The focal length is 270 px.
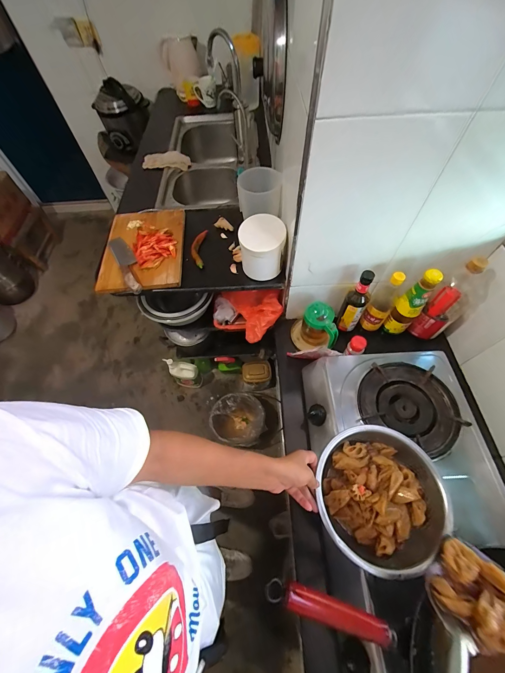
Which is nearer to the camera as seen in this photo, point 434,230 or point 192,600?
point 192,600

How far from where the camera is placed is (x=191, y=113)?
47.26 inches

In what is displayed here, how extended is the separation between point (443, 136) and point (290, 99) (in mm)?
420

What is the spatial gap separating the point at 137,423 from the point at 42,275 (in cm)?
198.4

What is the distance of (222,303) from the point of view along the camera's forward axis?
91.7cm

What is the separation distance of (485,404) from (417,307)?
37.3 cm

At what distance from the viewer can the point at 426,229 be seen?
597 millimetres

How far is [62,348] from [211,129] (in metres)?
1.422

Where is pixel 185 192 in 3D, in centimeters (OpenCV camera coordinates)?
(-26.6, -56.9, 105.3)

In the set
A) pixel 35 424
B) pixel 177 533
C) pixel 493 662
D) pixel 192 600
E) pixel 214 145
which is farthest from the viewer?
pixel 214 145

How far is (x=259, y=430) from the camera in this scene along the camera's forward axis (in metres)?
1.178

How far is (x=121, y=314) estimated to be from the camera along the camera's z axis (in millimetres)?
1724

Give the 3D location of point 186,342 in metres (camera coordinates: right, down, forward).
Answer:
(-0.283, 0.025, 1.137)

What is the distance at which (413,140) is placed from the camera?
46.2 centimetres

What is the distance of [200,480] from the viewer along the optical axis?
15.90 inches

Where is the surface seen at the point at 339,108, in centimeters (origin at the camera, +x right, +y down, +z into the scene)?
(14.9, -38.8, 45.2)

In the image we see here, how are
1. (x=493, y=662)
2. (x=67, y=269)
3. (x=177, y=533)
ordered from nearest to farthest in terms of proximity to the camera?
(x=177, y=533) → (x=493, y=662) → (x=67, y=269)

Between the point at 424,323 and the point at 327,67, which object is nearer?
the point at 327,67

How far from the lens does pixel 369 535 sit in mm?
491

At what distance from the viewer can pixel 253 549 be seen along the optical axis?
1.102 metres

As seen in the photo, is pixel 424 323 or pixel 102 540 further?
pixel 424 323

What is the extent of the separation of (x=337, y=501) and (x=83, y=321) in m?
1.698

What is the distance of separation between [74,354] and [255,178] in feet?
4.689
